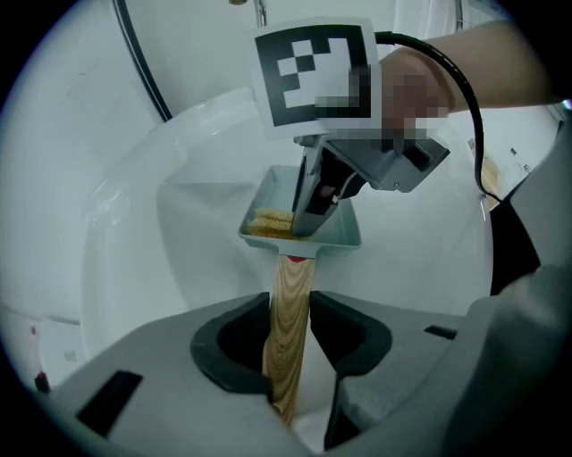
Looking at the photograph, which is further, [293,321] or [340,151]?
[293,321]

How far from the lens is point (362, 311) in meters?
0.061

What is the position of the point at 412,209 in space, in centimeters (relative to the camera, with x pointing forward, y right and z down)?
(25.5, 30.3, -4.6)

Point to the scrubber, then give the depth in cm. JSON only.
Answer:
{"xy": [270, 220], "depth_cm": 17.5}

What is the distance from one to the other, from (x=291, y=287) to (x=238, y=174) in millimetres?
245

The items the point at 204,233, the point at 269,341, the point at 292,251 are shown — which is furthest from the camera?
the point at 204,233

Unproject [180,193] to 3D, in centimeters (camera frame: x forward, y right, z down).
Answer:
(19.4, -18.2, -6.0)

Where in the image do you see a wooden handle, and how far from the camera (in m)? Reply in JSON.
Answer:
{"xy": [290, 333], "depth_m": 0.093}

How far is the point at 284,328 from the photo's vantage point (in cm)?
9.4

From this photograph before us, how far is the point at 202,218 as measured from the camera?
0.695ft

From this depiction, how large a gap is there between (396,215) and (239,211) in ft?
1.090

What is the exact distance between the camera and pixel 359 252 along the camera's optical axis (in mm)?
210

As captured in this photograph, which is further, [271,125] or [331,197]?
[331,197]

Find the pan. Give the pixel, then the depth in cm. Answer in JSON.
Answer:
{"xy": [344, 235], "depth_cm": 22.5}

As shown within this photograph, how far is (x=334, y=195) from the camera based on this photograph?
11.4 centimetres

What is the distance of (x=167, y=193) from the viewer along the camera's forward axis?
16.9 centimetres

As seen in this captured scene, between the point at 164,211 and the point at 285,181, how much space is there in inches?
9.37

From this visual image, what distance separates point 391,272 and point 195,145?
0.392 metres

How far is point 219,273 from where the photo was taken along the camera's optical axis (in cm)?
14.9

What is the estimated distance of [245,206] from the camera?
0.862 ft
